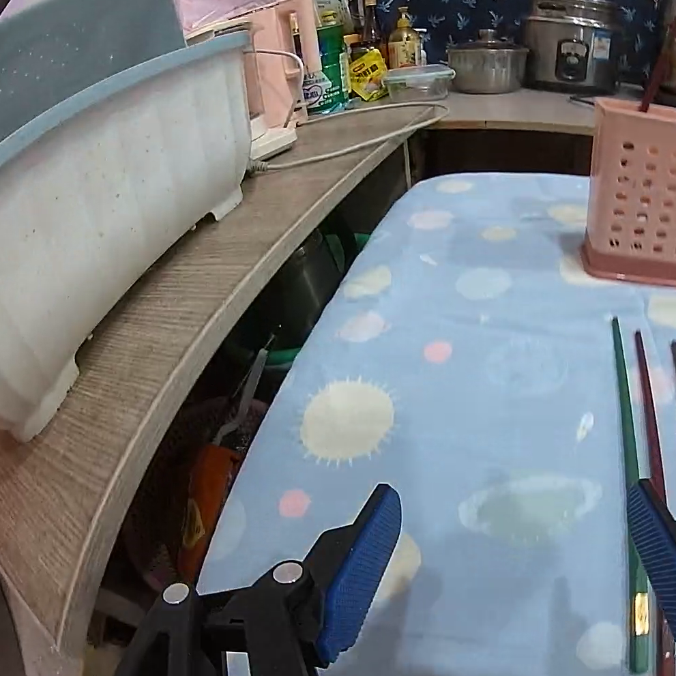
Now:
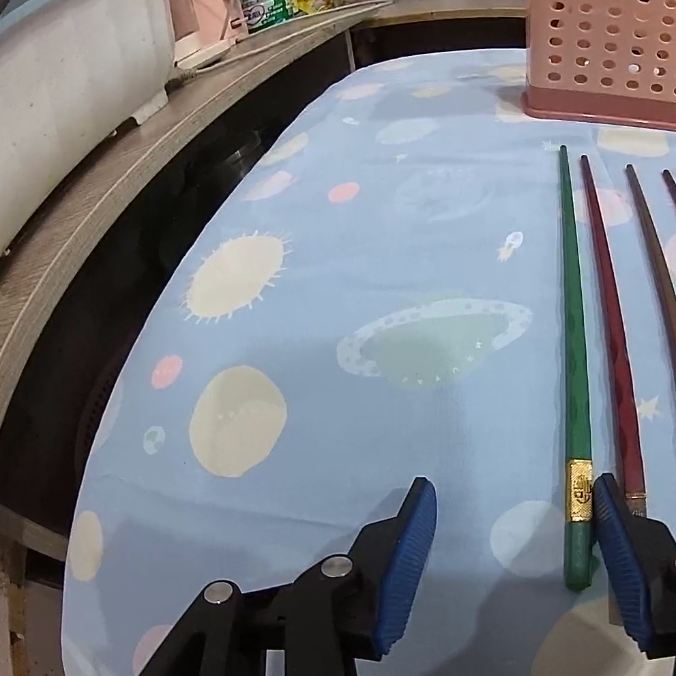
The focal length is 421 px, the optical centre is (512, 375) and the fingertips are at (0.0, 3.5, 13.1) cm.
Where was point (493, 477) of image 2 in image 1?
[578, 611]
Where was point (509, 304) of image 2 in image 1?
[585, 481]
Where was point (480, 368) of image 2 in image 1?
[567, 531]
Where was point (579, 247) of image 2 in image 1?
[635, 427]
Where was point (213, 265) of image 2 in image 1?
[323, 405]
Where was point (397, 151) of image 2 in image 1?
[479, 310]
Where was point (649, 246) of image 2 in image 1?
out of view
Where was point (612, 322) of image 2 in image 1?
[658, 492]
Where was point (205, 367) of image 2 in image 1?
[334, 507]
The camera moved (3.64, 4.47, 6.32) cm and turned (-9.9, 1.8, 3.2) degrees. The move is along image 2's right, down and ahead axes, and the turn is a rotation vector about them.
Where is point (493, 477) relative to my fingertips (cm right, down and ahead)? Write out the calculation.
In image 1: (578, 611)
Lens distortion: too large to triangulate
Depth ≈ 13.0 cm
Right of the camera = (x − centre x) × depth ÷ focal length = (493 − 512) × 13.0 ÷ 421 = -0.6 cm
Down from the camera = (y − centre y) × depth ÷ focal length = (477 − 375) × 13.0 ÷ 421 = 3.1 cm
From the fingertips = (right, down, depth) − fingertips = (-0.6, 3.1, 13.0) − (0.0, 3.5, 13.1) = (-0.6, -0.4, -0.1) cm
Between the fingers? yes
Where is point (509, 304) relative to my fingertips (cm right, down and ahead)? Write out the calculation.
In image 1: (585, 481)
Lens distortion: small
Without the rotation = (585, 481) rotated by (9.9, -1.8, -3.2) degrees = (573, 402)
Parallax in y = 402 − 304 = 98 px
Pixels from centre = 402 − 375 = 27 px
Depth = (focal length × move down − pixels from centre × move ahead) ÷ parallax = (421 × 4.47 − 27 × 6.32) ÷ 98 = (1881.87 − 170.64) ÷ 98 = 1711.23 ÷ 98 = 17.5 cm
Right of the camera = (x − centre x) × depth ÷ focal length = (509 − 512) × 17.5 ÷ 421 = -0.1 cm
Down from the camera = (y − centre y) × depth ÷ focal length = (304 − 375) × 17.5 ÷ 421 = -3.0 cm
From the fingertips = (right, down, depth) − fingertips = (-0.1, -3.0, 17.5) − (0.0, 3.5, 13.1) = (-0.1, -6.5, 4.4) cm
Between the fingers? no
